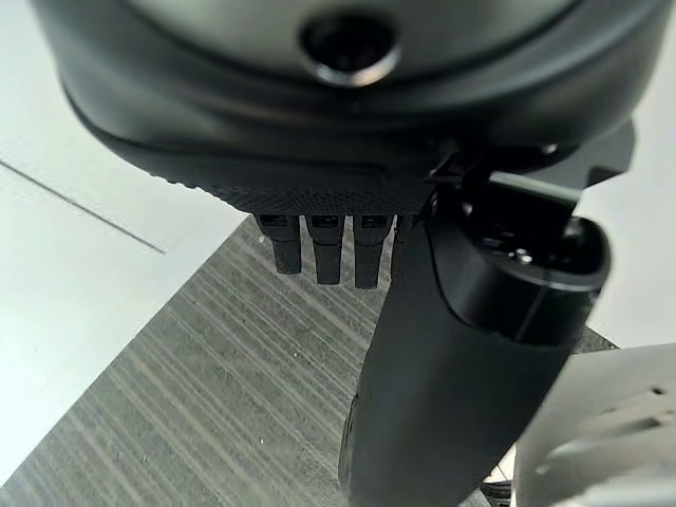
- which is nearer, the spot at (x=118, y=192) or the spot at (x=304, y=81)
- The spot at (x=304, y=81)
- Is the spot at (x=651, y=437) more in the foreground than the spot at (x=70, y=188)? Return a boolean.
- True
- In this picture, how far from the camera is the spot at (x=609, y=405)? Round it. Spell it out.
- Fifteen centimetres
- Give me the range from the camera to the spot at (x=184, y=423). Round it. Spell it out.
- Sixty centimetres
- What's the z-distance of the spot at (x=408, y=431) from the camera? Round it. Spell it out.
- Seven centimetres
- Please determine how far apart the spot at (x=70, y=188) and the spot at (x=408, y=431) are. Round it. Spell it out.
- Fifty-three centimetres
